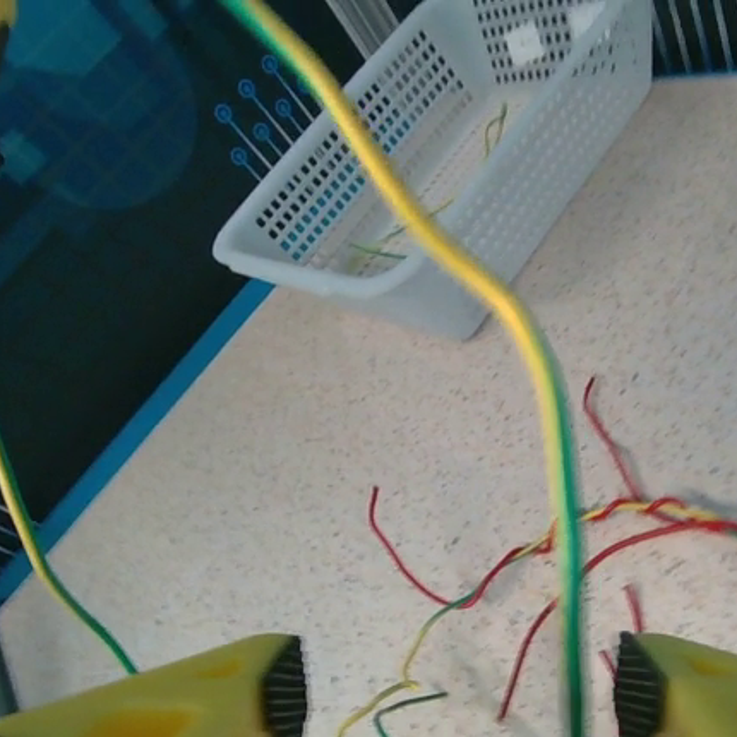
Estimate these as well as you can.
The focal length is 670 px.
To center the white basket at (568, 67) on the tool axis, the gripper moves 2.8 in right and 3.3 in up.
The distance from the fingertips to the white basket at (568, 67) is 16.5 in.
